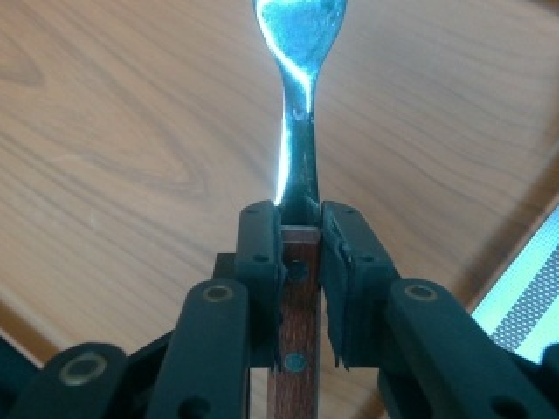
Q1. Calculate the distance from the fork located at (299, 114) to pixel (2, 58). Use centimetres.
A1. It's about 19.4 cm.

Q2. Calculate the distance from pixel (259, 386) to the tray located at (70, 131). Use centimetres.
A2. It's about 15.8 cm.

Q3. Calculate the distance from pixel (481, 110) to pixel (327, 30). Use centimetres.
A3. It's about 10.7 cm.

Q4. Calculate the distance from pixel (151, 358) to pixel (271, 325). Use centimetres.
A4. It's about 2.4 cm.

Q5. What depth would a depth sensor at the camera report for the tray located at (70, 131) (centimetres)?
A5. The tray located at (70, 131) sits about 19.0 cm away.

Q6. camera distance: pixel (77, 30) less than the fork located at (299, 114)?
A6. no

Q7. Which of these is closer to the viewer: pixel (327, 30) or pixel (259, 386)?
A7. Pixel (327, 30) is nearer the lens.

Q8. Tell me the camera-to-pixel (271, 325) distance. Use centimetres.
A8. Its depth is about 7.4 cm.

